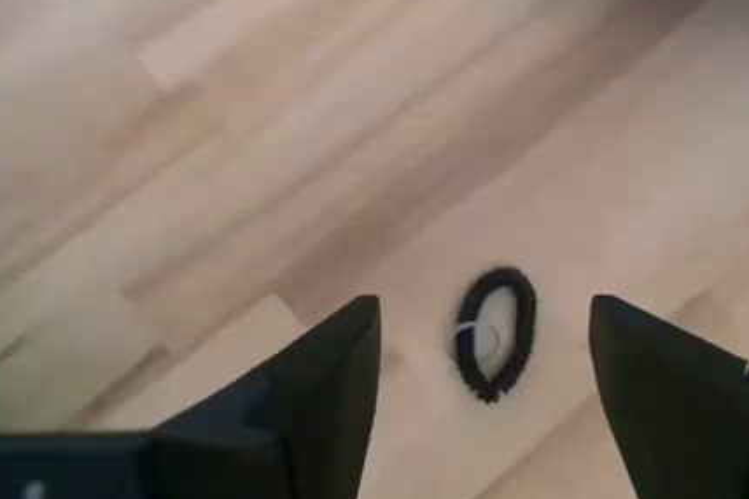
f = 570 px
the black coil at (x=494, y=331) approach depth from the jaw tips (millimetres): 140
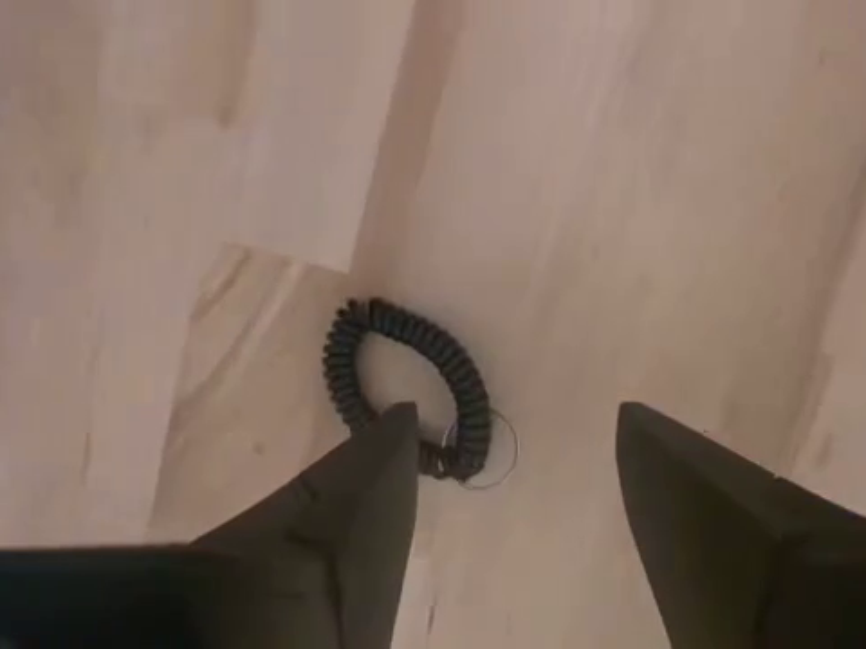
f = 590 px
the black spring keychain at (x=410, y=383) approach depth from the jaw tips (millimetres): 62
